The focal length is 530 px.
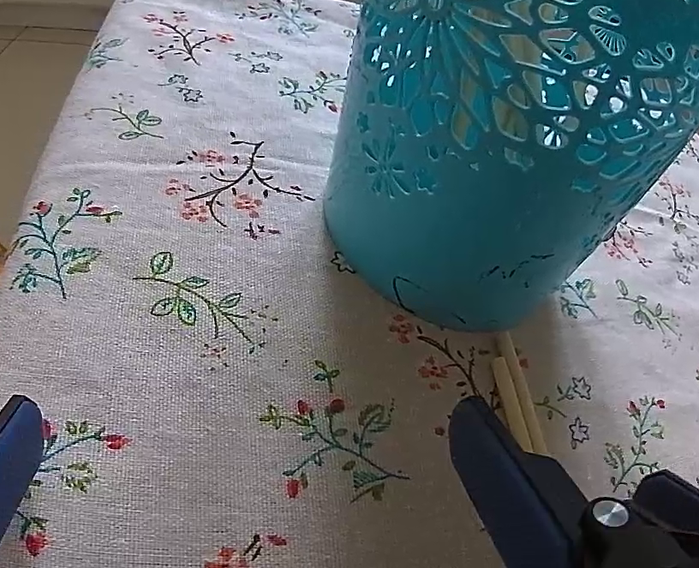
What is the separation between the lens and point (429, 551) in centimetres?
12.8

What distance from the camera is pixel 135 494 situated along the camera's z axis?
11.3 centimetres

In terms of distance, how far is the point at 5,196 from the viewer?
662 millimetres

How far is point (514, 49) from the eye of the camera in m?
0.105

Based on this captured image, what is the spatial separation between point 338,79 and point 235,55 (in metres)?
0.055

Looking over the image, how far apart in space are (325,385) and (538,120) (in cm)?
9.2

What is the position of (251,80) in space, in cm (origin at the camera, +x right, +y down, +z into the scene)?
(-4.5, -9.8, 23.8)

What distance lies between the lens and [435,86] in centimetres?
12.4

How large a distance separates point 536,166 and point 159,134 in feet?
0.478

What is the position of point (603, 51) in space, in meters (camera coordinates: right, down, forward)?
(0.057, -0.047, 0.096)

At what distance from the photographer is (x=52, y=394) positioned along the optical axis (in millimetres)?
121

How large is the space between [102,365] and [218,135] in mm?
113

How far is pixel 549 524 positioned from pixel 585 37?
0.303 feet

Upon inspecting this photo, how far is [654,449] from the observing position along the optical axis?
0.172m

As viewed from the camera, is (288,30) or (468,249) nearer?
(468,249)

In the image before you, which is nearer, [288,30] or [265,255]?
[265,255]

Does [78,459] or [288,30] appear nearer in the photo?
[78,459]

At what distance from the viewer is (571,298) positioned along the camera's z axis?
8.31 inches

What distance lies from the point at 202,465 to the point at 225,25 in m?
0.243

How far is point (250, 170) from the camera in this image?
198 millimetres

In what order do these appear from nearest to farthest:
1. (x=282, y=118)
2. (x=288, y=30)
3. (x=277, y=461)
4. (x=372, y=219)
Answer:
(x=277, y=461) < (x=372, y=219) < (x=282, y=118) < (x=288, y=30)

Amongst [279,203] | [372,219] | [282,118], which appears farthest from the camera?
[282,118]

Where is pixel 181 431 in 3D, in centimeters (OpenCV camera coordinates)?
(-4.2, 3.9, 12.8)
